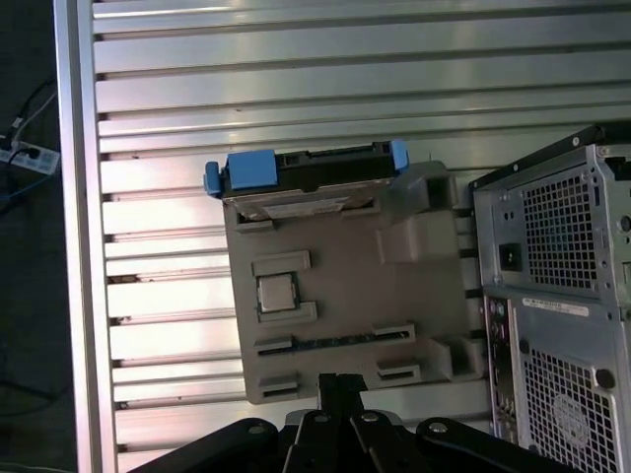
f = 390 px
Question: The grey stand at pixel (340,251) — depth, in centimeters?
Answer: about 37.0 cm

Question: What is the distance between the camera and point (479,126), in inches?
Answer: about 15.2 in

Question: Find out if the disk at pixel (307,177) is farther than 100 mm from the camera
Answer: yes

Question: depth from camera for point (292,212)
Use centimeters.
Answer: about 30.8 cm

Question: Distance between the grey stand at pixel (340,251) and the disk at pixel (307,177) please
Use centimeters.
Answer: about 15.5 cm

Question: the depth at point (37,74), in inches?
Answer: about 47.8 in

